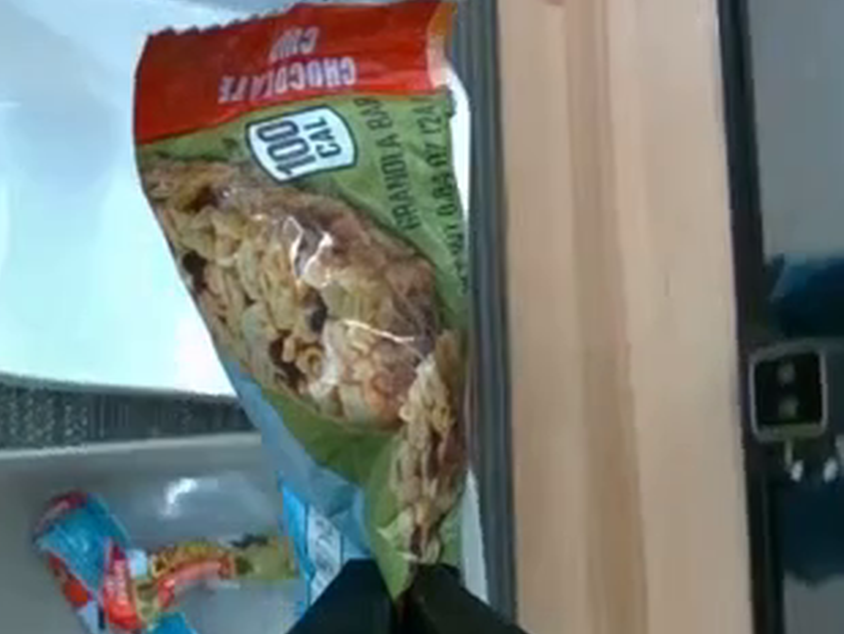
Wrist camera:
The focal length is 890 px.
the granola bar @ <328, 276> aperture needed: 1 in
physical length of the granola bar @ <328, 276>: 2 in
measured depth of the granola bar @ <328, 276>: 4 in
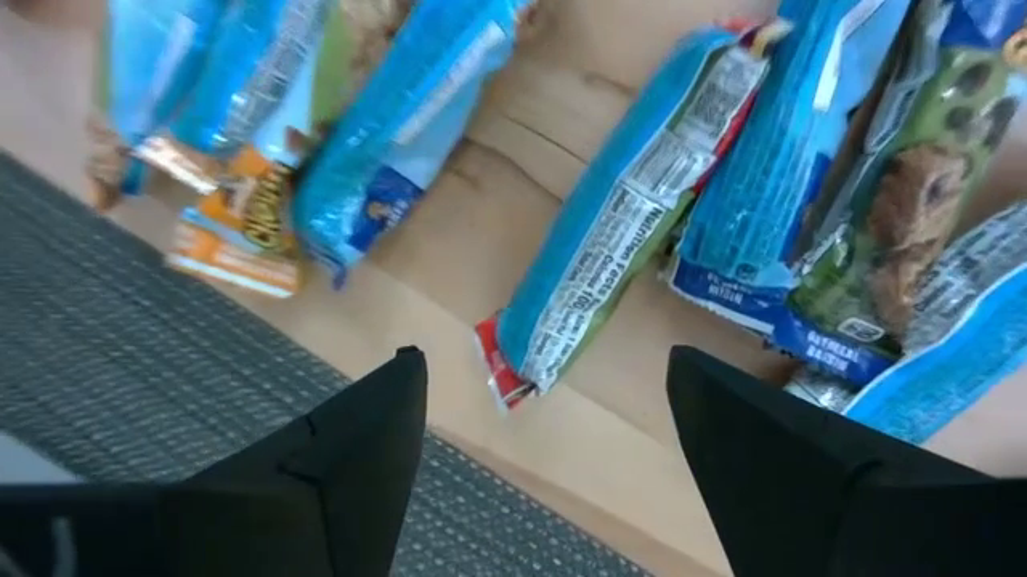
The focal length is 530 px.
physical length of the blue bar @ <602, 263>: 5 in
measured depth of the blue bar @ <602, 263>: 6 in
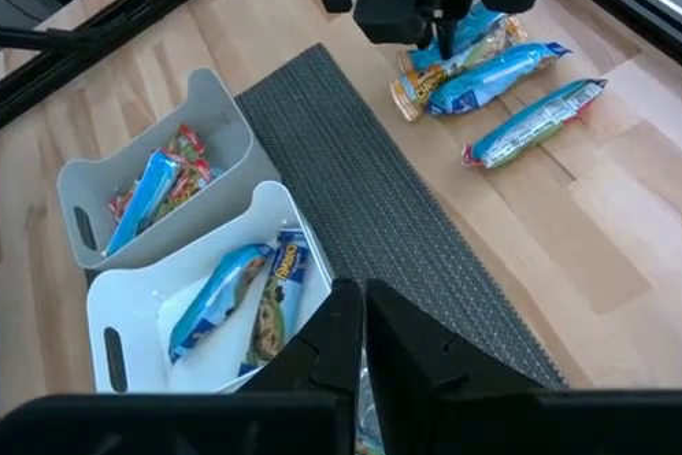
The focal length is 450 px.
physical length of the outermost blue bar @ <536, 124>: 5 in
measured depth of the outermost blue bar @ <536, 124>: 14 in
